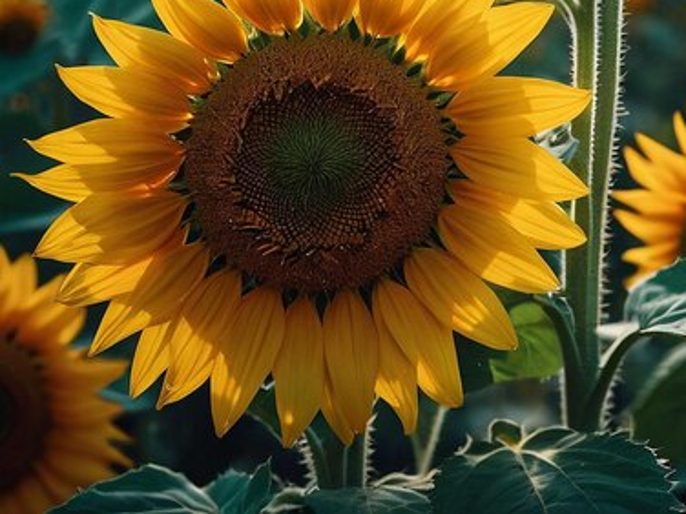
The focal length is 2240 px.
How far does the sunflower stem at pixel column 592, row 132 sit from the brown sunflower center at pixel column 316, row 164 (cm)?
13.0 cm

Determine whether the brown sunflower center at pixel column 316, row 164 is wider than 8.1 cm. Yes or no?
yes

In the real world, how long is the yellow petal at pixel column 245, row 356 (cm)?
6.2 cm

